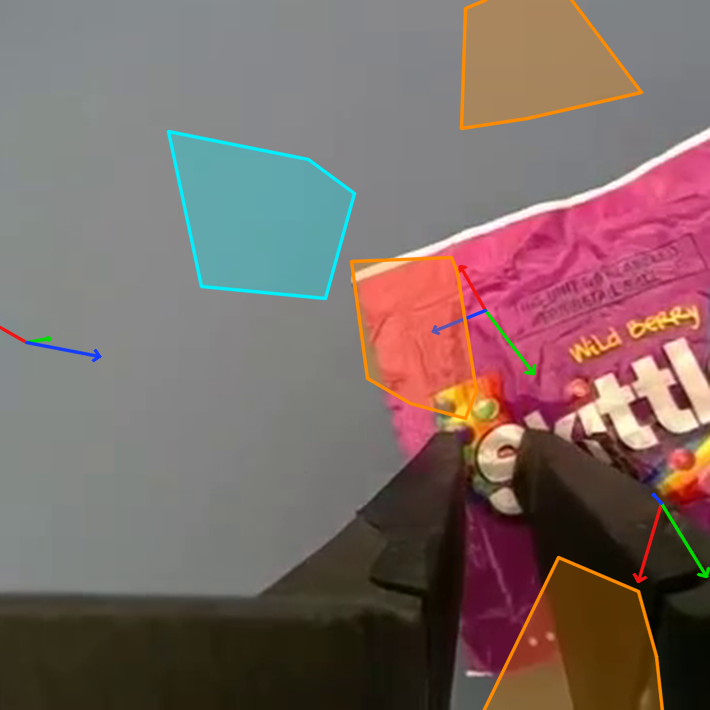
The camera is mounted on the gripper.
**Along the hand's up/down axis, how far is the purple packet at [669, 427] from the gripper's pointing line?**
1.3 cm up

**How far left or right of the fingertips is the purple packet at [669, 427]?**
2.6 cm to the right

